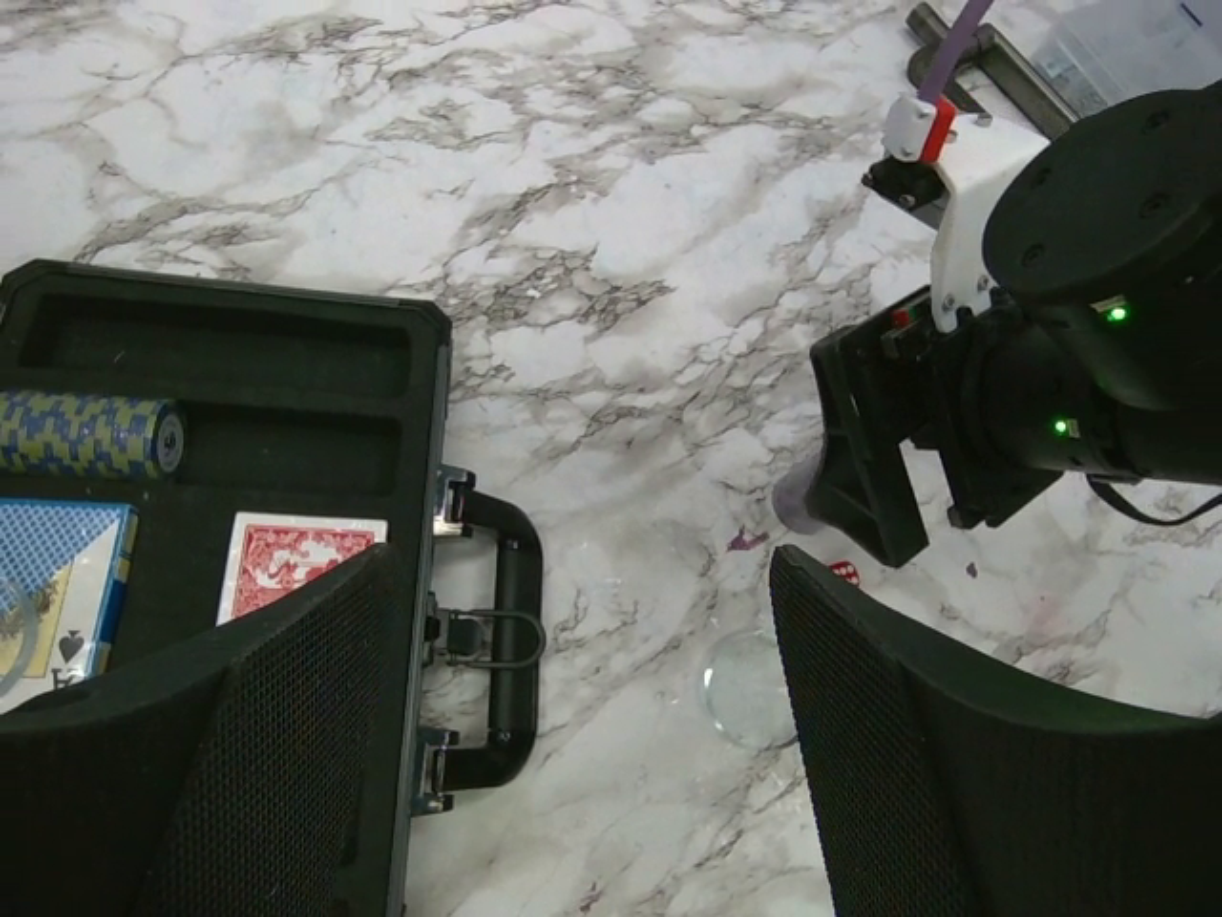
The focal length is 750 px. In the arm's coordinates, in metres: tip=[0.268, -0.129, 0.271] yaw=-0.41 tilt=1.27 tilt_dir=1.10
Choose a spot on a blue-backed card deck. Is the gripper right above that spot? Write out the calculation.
Blue-backed card deck: at (65, 553)
Where the gripper would land: (510, 687)
Offset right in the picture ≈ -0.189 m
Offset up in the picture ≈ 0.046 m
Picture right, in the arm's axes = (cos(yaw), sin(yaw)) = (cos(-0.41), sin(-0.41)) = (0.917, -0.399)
Picture up, in the arm's axes = (-sin(yaw), cos(yaw)) = (0.399, 0.917)
Move = offset right × picture right + offset up × picture up = -0.189 × (0.917, -0.399) + 0.046 × (0.399, 0.917) = (-0.155, 0.118) m
Target = tip + move = (0.268, -0.129) + (-0.155, 0.118) = (0.113, -0.011) m
Distance to move = √((-0.155)² + 0.118²) = 0.195 m
Lined up (within 0.02 m)? 0.195 ≥ 0.02, so no
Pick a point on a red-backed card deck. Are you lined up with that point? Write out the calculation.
Red-backed card deck: at (277, 553)
Where the gripper would land: (510, 687)
Offset right in the picture ≈ -0.107 m
Offset up in the picture ≈ 0.051 m
Picture right, in the arm's axes = (cos(yaw), sin(yaw)) = (cos(-0.41), sin(-0.41)) = (0.917, -0.399)
Picture up, in the arm's axes = (-sin(yaw), cos(yaw)) = (0.399, 0.917)
Move = offset right × picture right + offset up × picture up = -0.107 × (0.917, -0.399) + 0.051 × (0.399, 0.917) = (-0.078, 0.089) m
Target = tip + move = (0.268, -0.129) + (-0.078, 0.089) = (0.190, -0.040) m
Distance to move = √((-0.078)² + 0.089²) = 0.118 m
Lined up (within 0.02 m)? 0.118 ≥ 0.02, so no
